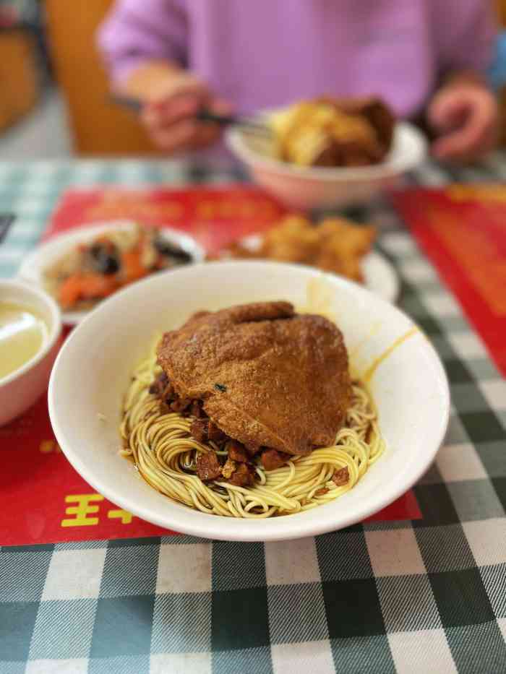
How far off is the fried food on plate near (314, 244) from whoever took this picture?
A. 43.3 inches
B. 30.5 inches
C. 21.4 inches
C
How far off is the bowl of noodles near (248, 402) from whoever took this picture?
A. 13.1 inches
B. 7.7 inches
A
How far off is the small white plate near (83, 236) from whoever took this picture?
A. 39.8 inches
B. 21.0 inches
B
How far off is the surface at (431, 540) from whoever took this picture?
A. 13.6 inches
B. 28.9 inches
A
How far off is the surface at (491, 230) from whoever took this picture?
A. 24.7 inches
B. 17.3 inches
A
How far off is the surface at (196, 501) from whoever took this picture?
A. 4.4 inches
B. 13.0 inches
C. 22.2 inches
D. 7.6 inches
B
